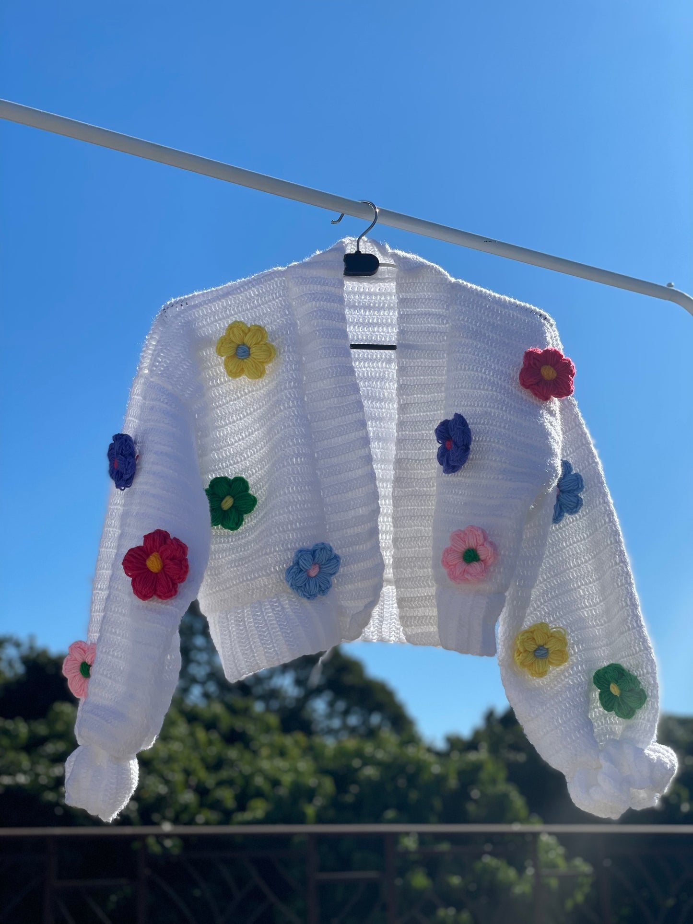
(1) Give the depth of the red crochet flower at (157, 566) relative to the camera. Give it in feet.
Solution: about 5 ft
(2) How far back from the lens is the blue crochet flower at (567, 493)? Give it in feet.
Solution: about 5 ft
(3) Which is largest, the crocheted cardigan sleeve at (113, 602) or the blue crochet flower at (567, 493)?
Solution: the crocheted cardigan sleeve
(4) Checking: how far is the black plastic hanger at (363, 267) from my camera right now? Give it in feet.
Solution: about 5 ft
